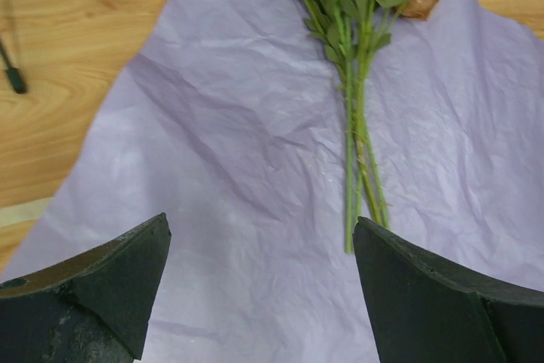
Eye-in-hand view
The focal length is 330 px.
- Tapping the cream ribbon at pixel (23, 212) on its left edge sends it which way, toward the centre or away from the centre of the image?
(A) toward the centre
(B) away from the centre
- A
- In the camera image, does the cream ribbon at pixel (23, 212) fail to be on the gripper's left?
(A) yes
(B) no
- B
